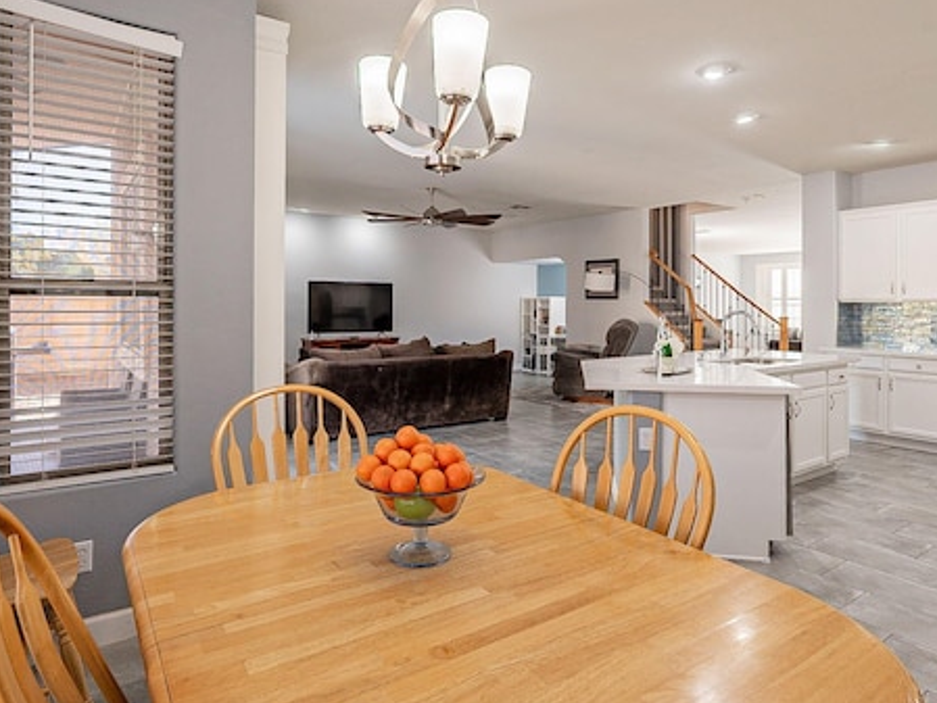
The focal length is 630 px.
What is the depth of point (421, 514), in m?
1.272
